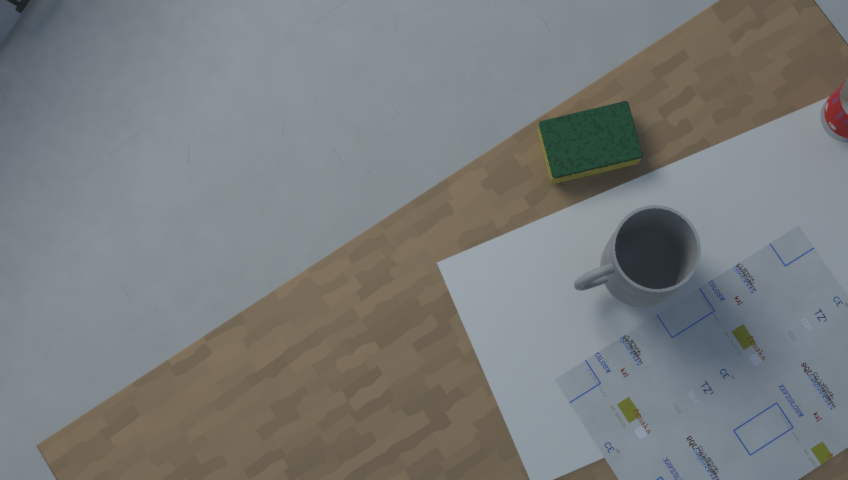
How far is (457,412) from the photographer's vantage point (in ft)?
4.14

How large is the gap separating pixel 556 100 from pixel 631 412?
33.53 inches

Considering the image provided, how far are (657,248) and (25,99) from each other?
1.20 meters

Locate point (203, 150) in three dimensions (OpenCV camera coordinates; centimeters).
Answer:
(-35.5, -14.4, 201.5)

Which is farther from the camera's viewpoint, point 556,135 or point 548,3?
point 548,3

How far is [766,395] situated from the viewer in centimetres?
125.3

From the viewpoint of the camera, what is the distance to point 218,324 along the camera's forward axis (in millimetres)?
1964

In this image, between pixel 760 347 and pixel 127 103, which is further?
pixel 127 103

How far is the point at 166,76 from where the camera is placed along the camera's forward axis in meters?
2.04

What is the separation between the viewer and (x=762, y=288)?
1.27 m

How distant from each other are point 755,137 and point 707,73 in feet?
0.28

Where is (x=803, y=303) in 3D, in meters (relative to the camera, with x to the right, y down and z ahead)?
(0.385, 0.064, 1.268)

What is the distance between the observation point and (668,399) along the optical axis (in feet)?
4.12

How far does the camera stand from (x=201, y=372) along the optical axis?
1280 mm

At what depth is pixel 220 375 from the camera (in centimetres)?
127.9

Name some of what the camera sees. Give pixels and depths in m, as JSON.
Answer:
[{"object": "sponge", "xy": [589, 142], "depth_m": 1.277}]

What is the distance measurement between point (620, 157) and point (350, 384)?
359mm
